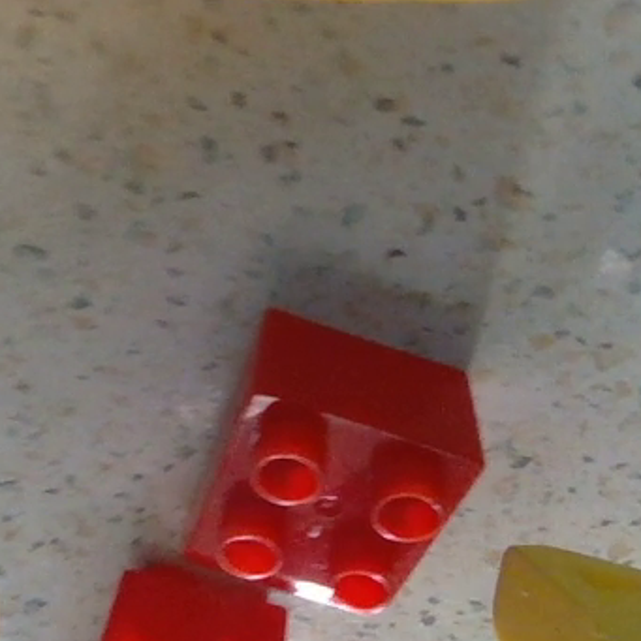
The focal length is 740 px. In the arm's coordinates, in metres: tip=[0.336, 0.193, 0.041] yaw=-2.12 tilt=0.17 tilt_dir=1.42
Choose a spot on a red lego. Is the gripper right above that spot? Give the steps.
Red lego: at (352, 453)
Where the gripper would land: (251, 541)
Gap right in the image ~ 0.012 m
Gap up in the image ~ 0.013 m
Image right, in the arm's axes = (cos(yaw), sin(yaw)) = (cos(-2.12), sin(-2.12)) = (-0.522, -0.853)
Image up, in the arm's axes = (-sin(yaw), cos(yaw)) = (0.853, -0.522)
Move = gap right * image right + gap up * image up = 0.012 * (-0.522, -0.853) + 0.013 * (0.853, -0.522) = (0.005, -0.017) m
New position = tip + move = (0.336, 0.193) + (0.005, -0.017) = (0.341, 0.176) m
Length of the move = sqrt(0.005**2 + (-0.017)**2) = 0.018 m
Lined up (within 0.02 m)? 0.018 < 0.02, so yes
